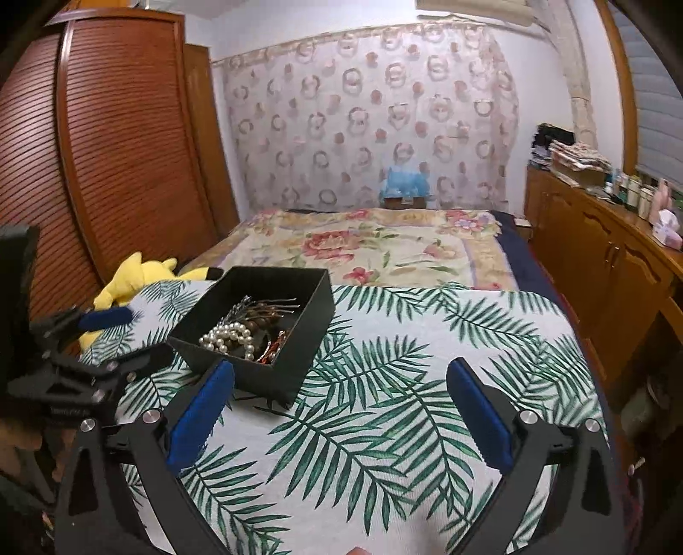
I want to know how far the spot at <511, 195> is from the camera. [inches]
roughly 64.9 in
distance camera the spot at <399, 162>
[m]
roughly 1.791 m
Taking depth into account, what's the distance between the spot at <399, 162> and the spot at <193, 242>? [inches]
roughly 59.9 in
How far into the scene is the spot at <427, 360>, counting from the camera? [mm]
roughly 225 mm
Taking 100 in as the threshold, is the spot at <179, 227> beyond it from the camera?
no
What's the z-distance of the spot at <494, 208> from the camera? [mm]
roughly 1721 mm
